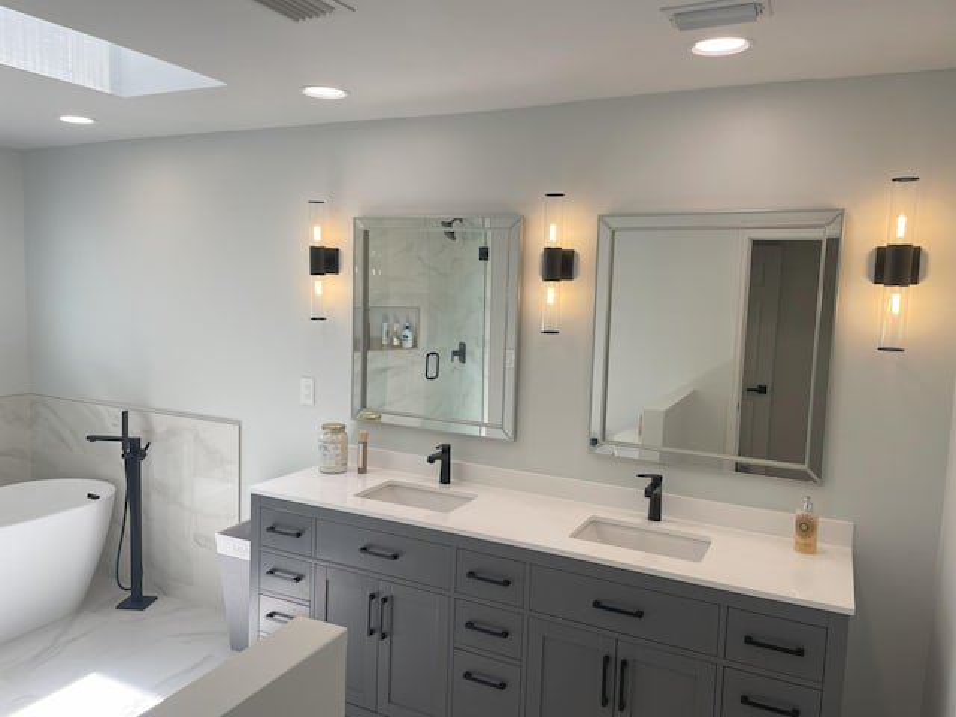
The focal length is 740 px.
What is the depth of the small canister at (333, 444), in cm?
333.6
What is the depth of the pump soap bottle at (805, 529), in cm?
246.5
